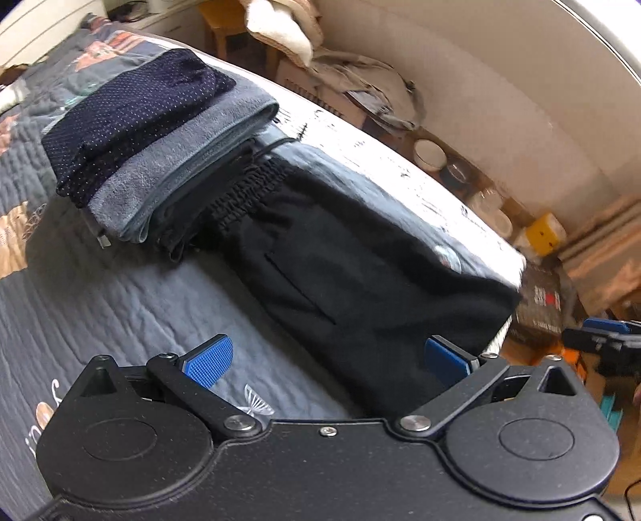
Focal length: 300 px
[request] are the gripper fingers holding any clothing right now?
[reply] No, the gripper is open and nothing is clamped between its fingers.
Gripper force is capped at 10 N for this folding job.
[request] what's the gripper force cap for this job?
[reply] The gripper force is capped at 10 N.
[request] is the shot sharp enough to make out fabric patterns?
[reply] Yes, the focus is good enough to see the small dots and the quilting on the fabric.
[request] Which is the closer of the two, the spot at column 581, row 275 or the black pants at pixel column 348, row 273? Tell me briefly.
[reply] The black pants at pixel column 348, row 273, it seems.
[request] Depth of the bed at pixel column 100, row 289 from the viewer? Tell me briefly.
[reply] Around 29.8 centimeters.
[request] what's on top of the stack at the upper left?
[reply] It's a folded dark navy garment with small light dots.
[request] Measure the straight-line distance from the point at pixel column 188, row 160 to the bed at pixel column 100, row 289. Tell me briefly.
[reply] Around 20.1 centimeters, point to point.
